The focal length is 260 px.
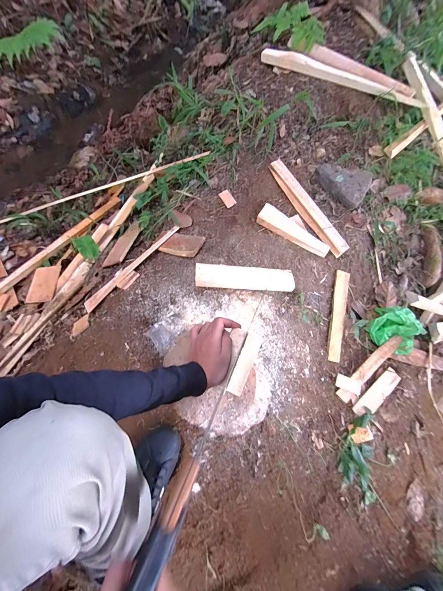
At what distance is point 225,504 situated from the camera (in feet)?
1.979

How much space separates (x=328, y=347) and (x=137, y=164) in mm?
1288

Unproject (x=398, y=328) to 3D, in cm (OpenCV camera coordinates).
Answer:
(58.0, 10.8, 84.3)

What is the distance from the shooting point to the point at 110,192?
1.321 m

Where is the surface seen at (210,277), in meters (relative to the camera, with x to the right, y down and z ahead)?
(-0.031, -0.049, 0.717)

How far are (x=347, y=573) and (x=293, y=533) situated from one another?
0.616 feet

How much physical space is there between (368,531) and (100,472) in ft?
2.615

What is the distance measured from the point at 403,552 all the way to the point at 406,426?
0.302m

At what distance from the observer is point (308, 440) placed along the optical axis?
670mm

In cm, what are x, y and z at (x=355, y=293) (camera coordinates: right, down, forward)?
(46.3, -0.6, 88.7)

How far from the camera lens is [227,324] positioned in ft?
1.661

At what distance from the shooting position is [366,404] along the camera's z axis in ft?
2.456

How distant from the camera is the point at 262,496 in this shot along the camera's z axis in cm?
61.9

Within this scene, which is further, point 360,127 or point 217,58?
point 217,58

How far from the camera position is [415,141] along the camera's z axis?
937 mm

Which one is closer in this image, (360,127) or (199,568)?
(199,568)

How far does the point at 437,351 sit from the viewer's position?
90.6cm

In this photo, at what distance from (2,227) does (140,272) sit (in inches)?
35.88

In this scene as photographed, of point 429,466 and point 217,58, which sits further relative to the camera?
point 217,58

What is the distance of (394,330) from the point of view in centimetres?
84.7

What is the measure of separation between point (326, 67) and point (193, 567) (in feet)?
5.279

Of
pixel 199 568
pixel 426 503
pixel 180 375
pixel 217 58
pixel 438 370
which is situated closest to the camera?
pixel 180 375

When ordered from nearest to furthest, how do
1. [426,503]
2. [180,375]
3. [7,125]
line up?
[180,375], [426,503], [7,125]
